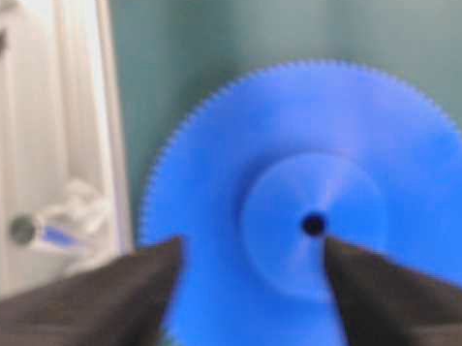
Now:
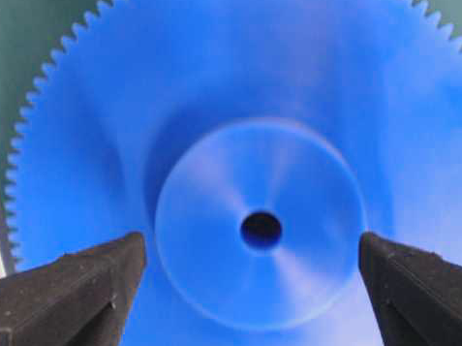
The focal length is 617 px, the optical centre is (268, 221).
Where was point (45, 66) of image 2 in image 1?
[183, 120]
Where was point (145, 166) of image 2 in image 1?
[241, 181]
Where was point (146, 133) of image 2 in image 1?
[243, 160]
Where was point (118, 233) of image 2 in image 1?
[218, 225]
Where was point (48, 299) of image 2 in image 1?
on the gripper
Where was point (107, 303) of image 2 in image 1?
on the gripper
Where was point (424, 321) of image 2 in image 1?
on the gripper
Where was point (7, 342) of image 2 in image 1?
on the gripper
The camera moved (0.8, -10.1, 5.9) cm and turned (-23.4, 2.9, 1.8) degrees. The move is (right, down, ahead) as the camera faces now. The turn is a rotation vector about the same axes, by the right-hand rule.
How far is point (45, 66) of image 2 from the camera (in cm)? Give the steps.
Match in image 1: (183, 120)
Lens distortion: small
Without the rotation = (183, 120) rotated by (23.4, -2.9, -1.8) degrees = (125, -174)
Disparity in y = -174 - 66 = -240 px
Pixels from centre = -174 - 221 = -395 px
Depth = (focal length · move down - pixels from centre · move ahead) / disparity = (617 · (-10.1) - (-395) · 5.9) / (-240) = (-6231.7 - (-2330.5)) / (-240) = -3901.2 / (-240) = 16.3 cm
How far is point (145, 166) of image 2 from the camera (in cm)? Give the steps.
Match in image 1: (241, 181)
Lens distortion: small
Without the rotation = (241, 181) rotated by (23.4, -2.9, -1.8) degrees = (198, -94)
Disparity in y = -94 - 166 = -260 px
Pixels from centre = -94 - 221 = -315 px
Depth = (focal length · move down - pixels from centre · move ahead) / disparity = (617 · (-10.1) - (-315) · 5.9) / (-260) = (-6231.7 - (-1858.5)) / (-260) = -4373.2 / (-260) = 16.8 cm
